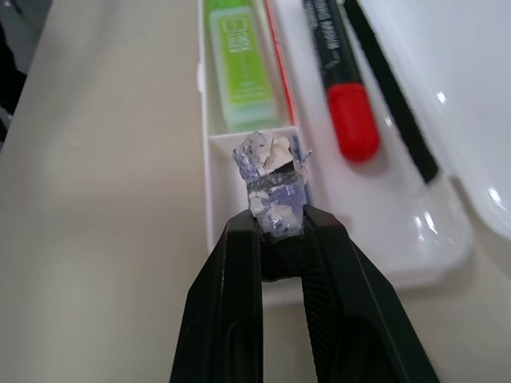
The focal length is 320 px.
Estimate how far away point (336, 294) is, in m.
0.062
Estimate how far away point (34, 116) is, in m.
0.175
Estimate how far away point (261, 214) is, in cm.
9.0
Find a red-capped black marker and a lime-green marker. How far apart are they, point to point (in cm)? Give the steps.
Red-capped black marker: at (346, 97), depth ≈ 13.2 cm
Lime-green marker: at (247, 99), depth ≈ 13.3 cm
Gap in the image plane ≈ 4.2 cm
Depth gap = 13.3 - 13.2 = 0.1 cm
Distance = √(gap in the image plane² + depth gap²) = √(4.2² + 0.1²) = 4.2 cm
